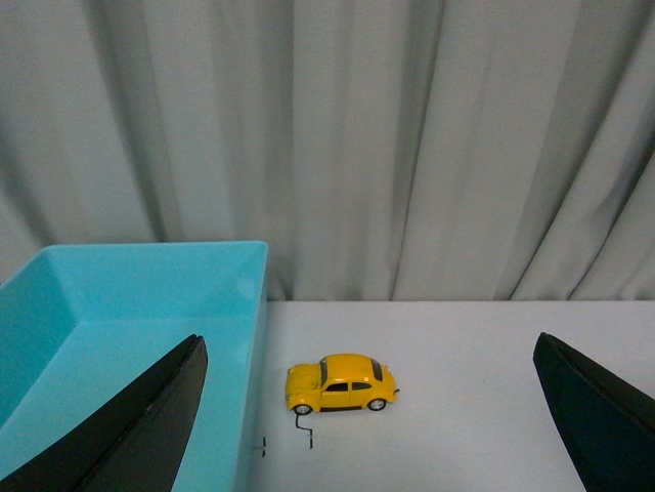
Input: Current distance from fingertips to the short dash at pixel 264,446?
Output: 30.2 centimeters
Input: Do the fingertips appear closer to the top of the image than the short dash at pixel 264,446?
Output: yes
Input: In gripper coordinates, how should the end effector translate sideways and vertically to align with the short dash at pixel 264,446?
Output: 6.4 centimeters to the left, 25.6 centimeters down
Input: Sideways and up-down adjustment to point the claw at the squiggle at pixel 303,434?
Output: 3.0 centimeters to the left, 25.7 centimeters down
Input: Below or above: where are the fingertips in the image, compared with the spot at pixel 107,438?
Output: above
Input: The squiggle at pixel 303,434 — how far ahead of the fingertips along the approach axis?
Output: 15.9 centimeters
